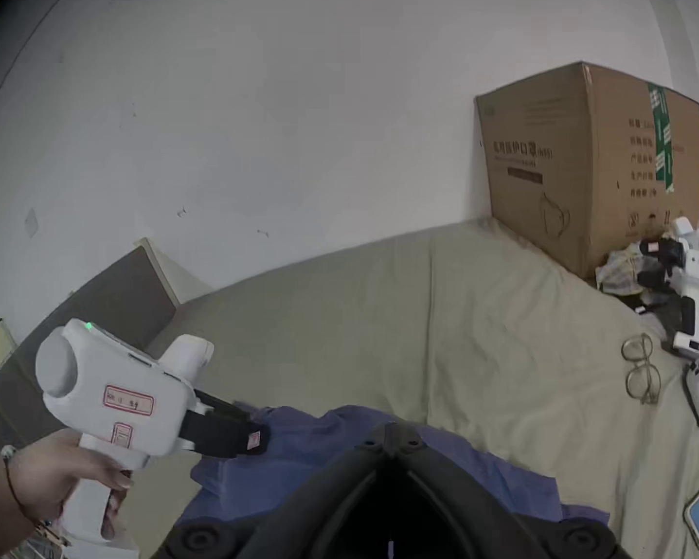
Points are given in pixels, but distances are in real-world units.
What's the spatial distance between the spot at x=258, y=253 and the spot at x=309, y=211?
11.1 in
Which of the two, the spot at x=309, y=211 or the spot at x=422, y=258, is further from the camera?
the spot at x=309, y=211
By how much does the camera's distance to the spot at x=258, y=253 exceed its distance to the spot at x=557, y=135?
26.9 in
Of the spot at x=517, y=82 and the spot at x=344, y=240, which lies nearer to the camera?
the spot at x=517, y=82
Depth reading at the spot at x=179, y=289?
48.4 in
